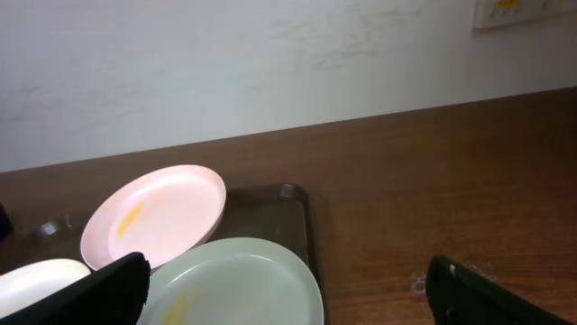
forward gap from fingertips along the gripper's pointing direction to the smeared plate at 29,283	17.0cm
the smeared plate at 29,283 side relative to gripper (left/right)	Left
